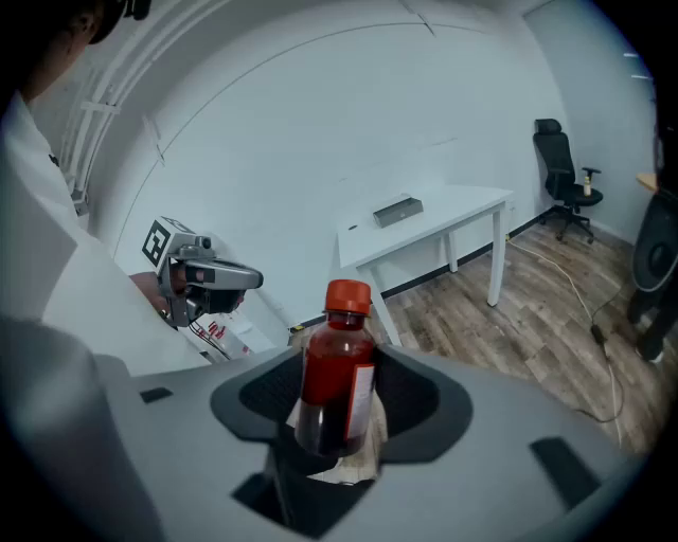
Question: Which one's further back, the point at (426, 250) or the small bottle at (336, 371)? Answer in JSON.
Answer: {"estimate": "point at (426, 250)"}

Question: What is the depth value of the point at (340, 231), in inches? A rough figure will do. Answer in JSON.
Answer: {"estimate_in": 41}

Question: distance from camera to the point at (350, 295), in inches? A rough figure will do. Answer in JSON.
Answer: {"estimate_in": 4}

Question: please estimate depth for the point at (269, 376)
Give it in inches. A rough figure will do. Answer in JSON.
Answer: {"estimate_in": 3}

